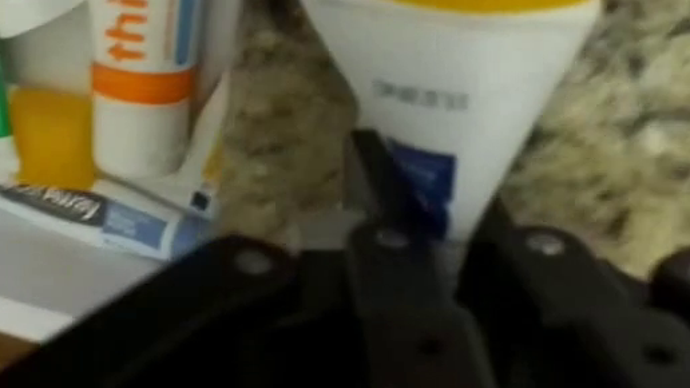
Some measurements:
[INFO] nearer of pixel [642, 189] and pixel [449, 173]: pixel [449, 173]
[INFO] pixel [645, 158] depth estimate: 20.0 centimetres
[INFO] camera-to-pixel [23, 91] distance: 35.3 centimetres
[INFO] depth gap pixel [118, 273] vs pixel [502, 232]: 23.5 centimetres
[INFO] sensor-to-pixel [127, 256] distance: 38.2 centimetres
[INFO] pixel [127, 256] distance from pixel [449, 173]: 25.5 centimetres
[INFO] est. distance pixel [23, 91] to pixel [645, 158]: 23.6 centimetres
